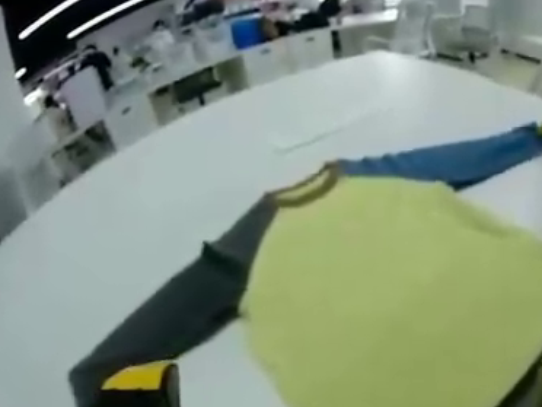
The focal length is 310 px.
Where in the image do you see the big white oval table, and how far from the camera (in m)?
(168, 185), 0.688 m

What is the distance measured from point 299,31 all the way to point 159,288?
258.0 cm

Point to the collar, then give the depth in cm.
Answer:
(308, 183), 52.3 cm

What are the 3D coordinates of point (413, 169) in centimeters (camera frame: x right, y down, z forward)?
(23.2, -6.0, 47.2)

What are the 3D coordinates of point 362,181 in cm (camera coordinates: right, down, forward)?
(14.6, -3.7, 48.4)

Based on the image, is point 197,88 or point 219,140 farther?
point 197,88

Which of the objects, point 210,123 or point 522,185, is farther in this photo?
point 210,123

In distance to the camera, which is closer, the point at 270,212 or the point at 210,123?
the point at 270,212

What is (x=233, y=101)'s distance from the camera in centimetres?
106.7

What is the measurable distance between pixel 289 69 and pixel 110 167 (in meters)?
1.882

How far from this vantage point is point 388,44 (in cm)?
204.1

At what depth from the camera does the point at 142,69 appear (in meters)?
4.515

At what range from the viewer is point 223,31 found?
2.240m

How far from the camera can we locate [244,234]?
0.465 m

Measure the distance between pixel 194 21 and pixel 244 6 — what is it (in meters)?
1.007

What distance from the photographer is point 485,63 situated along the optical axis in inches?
123.79

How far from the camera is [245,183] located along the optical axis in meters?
0.589

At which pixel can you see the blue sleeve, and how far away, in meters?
[459, 158], 0.466 meters

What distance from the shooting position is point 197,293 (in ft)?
1.316

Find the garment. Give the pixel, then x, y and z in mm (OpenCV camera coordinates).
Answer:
(401, 309), at (135, 113, 291)

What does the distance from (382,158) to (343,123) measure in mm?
196

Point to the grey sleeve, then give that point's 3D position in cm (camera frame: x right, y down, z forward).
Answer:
(177, 317), at (-13.2, 14.3, 38.0)
